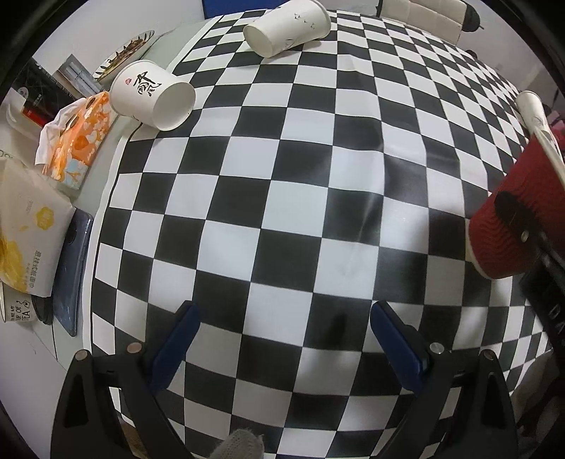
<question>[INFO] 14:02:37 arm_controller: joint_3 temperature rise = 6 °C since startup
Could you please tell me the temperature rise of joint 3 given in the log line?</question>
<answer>6 °C</answer>
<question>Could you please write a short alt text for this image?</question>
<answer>An open gripper above a checkered tabletop with paper cups near the far edge.</answer>
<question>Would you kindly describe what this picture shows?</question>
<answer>A gripper with dark fingers reaches over a black-and-white checkered surface with paper cups lying on it, a red object at the right, and assorted packets and other items along the left side.</answer>
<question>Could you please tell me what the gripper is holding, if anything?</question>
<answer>The gripper doesn't appear to be holding anything between its fingers.</answer>
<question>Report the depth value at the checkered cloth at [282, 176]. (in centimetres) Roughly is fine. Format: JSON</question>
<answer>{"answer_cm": 16}</answer>
